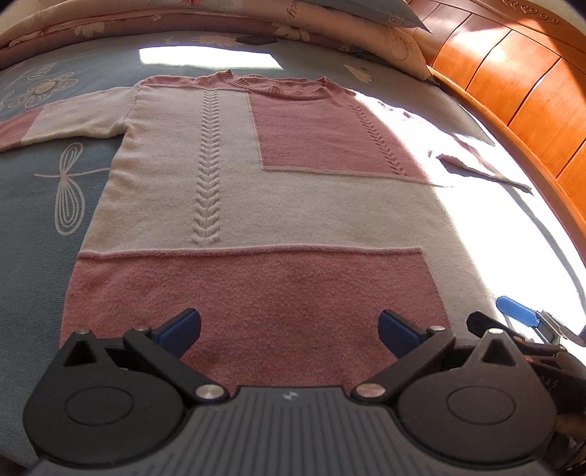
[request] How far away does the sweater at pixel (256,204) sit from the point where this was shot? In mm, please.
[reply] Roughly 232 millimeters from the viewpoint.
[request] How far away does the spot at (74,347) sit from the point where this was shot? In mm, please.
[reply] Roughly 67 millimeters from the viewpoint.
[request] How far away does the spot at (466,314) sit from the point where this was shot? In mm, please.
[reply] Roughly 218 millimeters from the viewpoint.
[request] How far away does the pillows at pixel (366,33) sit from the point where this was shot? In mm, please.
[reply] Roughly 729 millimeters from the viewpoint.
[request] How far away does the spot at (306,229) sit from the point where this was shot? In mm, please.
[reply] Roughly 228 millimeters from the viewpoint.
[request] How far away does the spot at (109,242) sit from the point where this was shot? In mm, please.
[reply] Roughly 177 millimeters from the viewpoint.
